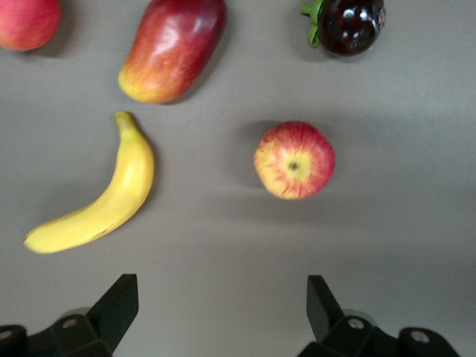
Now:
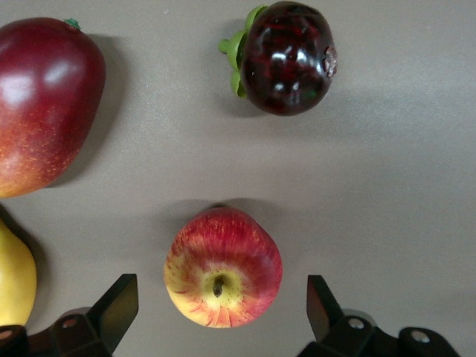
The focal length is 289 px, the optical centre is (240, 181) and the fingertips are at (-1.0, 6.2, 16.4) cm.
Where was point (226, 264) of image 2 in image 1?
[302, 147]
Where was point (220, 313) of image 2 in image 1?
[294, 183]
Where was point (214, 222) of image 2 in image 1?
[293, 123]
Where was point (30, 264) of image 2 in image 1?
[151, 156]
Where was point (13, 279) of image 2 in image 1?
[144, 163]
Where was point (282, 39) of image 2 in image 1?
[352, 0]
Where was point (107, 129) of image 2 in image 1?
[215, 64]
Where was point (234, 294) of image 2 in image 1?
[304, 171]
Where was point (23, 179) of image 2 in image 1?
[171, 87]
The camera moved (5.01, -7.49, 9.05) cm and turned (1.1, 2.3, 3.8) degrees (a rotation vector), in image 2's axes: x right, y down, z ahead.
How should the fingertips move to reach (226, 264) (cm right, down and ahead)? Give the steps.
Same point in image 1: (302, 147)
Lens distortion: small
Corrected for the turn = (302, 147) rotated by (-1.1, -2.3, -3.8) degrees = (288, 149)
Shift in y = 149 - 264 = -115 px
Pixels from centre = 149 - 181 = -32 px
Depth = (focal length * move down - pixels from centre * move ahead) / shift = (289 * (-7.49) - (-32) * 9.05) / (-115) = (-2164.61 - (-289.6)) / (-115) = -1875.01 / (-115) = 16.3 cm
Right of the camera = (x - centre x) * depth / focal length = (226 - 240) * 16.3 / 289 = -0.8 cm
Down from the camera = (y - centre y) * depth / focal length = (264 - 181) * 16.3 / 289 = 4.7 cm
From the fingertips = (right, down, depth) - fingertips = (-0.8, 4.7, 16.3) - (-1.0, 6.2, 16.4) = (0.2, -1.5, -0.1) cm
Is that point where the fingertips would close? maybe
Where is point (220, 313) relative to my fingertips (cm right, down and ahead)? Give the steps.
Same point in image 1: (294, 183)
Lens distortion: small
Corrected for the turn = (294, 183) rotated by (-1.1, -2.3, -3.8) degrees = (282, 185)
Shift in y = 185 - 313 = -128 px
Pixels from centre = 185 - 181 = 4 px
Depth = (focal length * move down - pixels from centre * move ahead) / shift = (289 * (-7.49) - 4 * 9.05) / (-128) = (-2164.61 - 36.2) / (-128) = -2200.81 / (-128) = 17.2 cm
Right of the camera = (x - centre x) * depth / focal length = (220 - 240) * 17.2 / 289 = -1.2 cm
Down from the camera = (y - centre y) * depth / focal length = (313 - 181) * 17.2 / 289 = 7.9 cm
From the fingertips = (right, down, depth) - fingertips = (-1.2, 7.9, 17.2) - (-1.0, 6.2, 16.4) = (-0.2, 1.7, 0.8) cm
Is that point where the fingertips would close? maybe
